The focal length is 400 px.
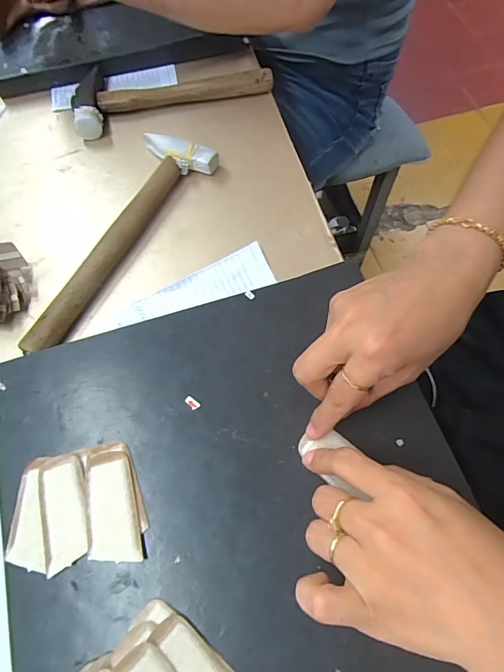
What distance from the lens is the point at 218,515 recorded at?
26.5 cm

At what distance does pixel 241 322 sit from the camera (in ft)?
1.051

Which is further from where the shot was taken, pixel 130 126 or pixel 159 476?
pixel 130 126

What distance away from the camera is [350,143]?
619 millimetres

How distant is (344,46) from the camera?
535 millimetres

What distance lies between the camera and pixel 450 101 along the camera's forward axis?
143.1cm

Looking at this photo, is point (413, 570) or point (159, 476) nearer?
point (413, 570)

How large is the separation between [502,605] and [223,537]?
15.4 centimetres

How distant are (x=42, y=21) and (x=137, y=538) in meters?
0.578

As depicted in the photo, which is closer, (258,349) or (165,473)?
(165,473)

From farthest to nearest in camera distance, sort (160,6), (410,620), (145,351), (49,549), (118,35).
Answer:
(118,35) > (160,6) > (145,351) > (49,549) > (410,620)

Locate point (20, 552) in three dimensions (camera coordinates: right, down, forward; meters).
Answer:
(-0.149, 0.139, 0.258)

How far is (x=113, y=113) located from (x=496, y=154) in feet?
1.229

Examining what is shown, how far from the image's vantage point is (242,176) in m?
0.410

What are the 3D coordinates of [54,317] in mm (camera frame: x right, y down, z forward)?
(-161, -15, 327)

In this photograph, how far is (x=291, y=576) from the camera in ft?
0.813

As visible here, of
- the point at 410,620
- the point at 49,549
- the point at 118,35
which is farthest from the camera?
the point at 118,35

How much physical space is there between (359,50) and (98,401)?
0.559 metres

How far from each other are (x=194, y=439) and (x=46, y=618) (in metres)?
0.137

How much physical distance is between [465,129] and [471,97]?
15.3 centimetres

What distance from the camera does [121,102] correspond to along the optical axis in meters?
0.429

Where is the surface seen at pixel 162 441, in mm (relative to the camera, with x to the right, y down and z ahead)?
(-64, 75, 285)

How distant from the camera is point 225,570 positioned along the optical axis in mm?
253
